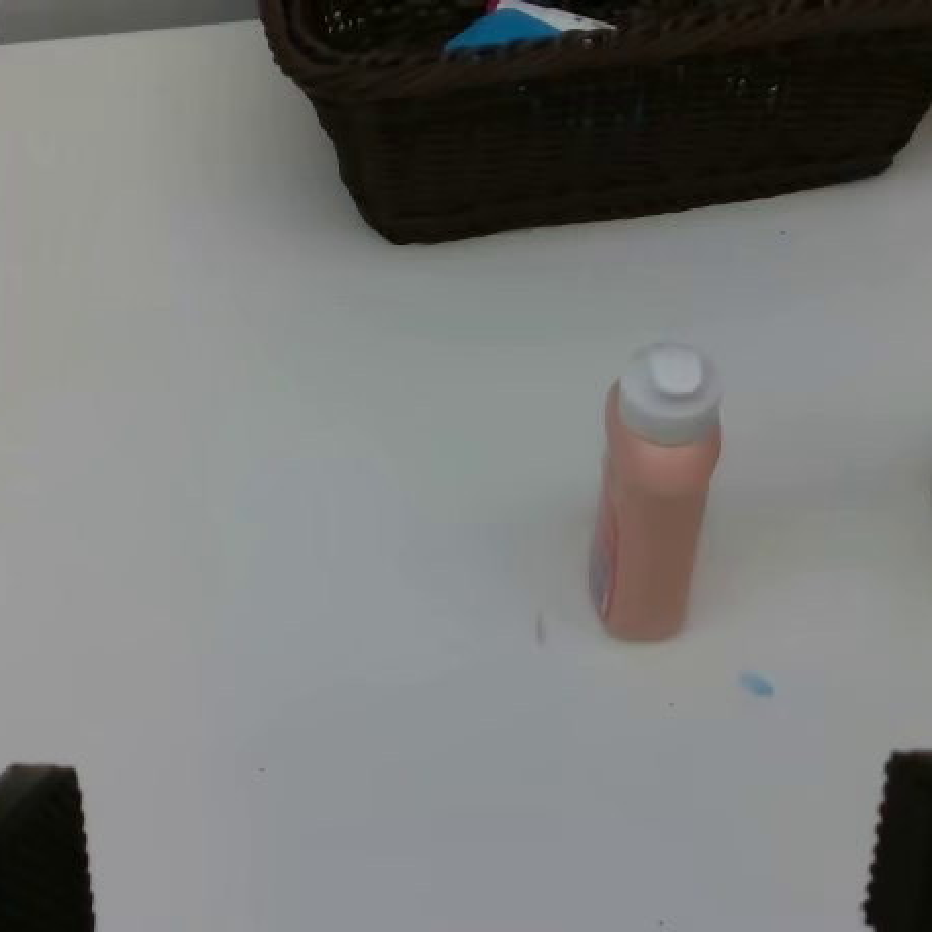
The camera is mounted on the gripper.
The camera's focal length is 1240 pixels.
From what you can see on screen, is the dark basket at (702, 103) up or down from the pink bottle? Return JSON. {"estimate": "up"}
The pink bottle is where the dark basket at (702, 103) needs to go. Does it have to move closer to the camera or farther from the camera? Return JSON. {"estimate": "closer"}
Which way — right or left — should the gripper move to back off from the pink bottle? Return JSON. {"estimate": "left"}
